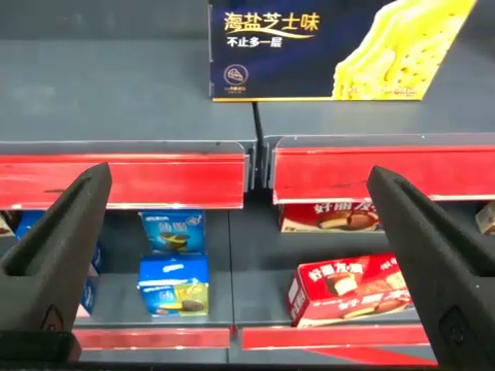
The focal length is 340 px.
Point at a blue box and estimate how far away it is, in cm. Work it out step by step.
Pixel: (172, 284)
Opposite edges: (138, 285), (208, 285)
Span in pixels = 208 - 138 = 70 px
Physical span ~ 9.4 cm
Distance = focal length * physical span / span in pixels = 340 * 9.4 / 70 = 45.7 cm
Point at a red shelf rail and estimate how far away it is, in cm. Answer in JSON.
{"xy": [465, 171], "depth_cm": 24.8}
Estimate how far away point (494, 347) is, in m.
0.07
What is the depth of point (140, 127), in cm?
24.3
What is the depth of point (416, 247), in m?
0.09
